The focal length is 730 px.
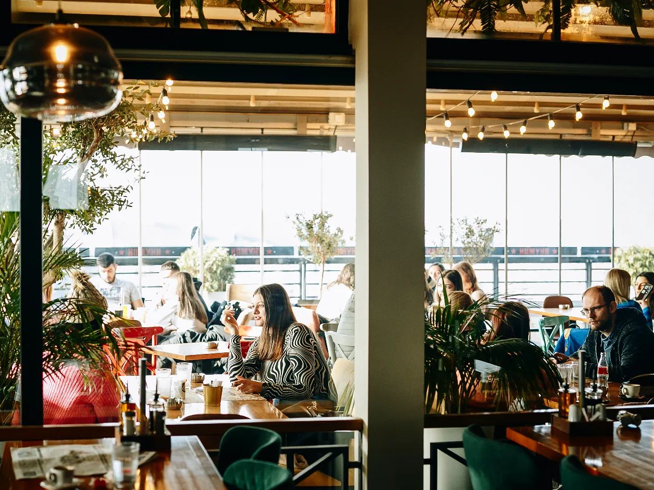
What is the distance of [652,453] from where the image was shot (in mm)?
3011

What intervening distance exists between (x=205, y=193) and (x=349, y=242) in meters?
6.25

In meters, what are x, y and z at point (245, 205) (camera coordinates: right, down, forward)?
(-1.18, -0.57, 10.47)

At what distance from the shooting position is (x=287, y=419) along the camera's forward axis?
358 cm

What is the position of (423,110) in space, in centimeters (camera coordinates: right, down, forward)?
(47, -66, 358)

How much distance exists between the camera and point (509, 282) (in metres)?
11.3

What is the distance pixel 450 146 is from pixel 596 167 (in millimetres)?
2987

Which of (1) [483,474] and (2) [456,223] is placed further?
(2) [456,223]

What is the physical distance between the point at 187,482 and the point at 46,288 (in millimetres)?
1758

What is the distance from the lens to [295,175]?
290 inches

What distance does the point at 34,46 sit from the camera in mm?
2243

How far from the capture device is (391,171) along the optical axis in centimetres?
356

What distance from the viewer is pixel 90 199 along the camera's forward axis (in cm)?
525

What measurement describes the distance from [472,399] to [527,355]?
14.7 inches

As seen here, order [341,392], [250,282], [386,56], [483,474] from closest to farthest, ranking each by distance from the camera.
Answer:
1. [483,474]
2. [386,56]
3. [341,392]
4. [250,282]

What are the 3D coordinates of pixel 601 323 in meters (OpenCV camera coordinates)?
(1.94, 0.56, 5.21)

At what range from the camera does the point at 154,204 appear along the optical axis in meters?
10.5

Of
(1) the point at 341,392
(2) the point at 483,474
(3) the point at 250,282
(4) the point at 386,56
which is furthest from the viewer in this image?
(3) the point at 250,282

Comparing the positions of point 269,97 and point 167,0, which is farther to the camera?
point 269,97

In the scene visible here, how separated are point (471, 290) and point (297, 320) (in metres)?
3.34

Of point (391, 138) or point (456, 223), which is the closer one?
point (391, 138)

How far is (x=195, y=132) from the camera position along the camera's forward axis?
6.59 meters

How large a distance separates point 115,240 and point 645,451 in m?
8.40
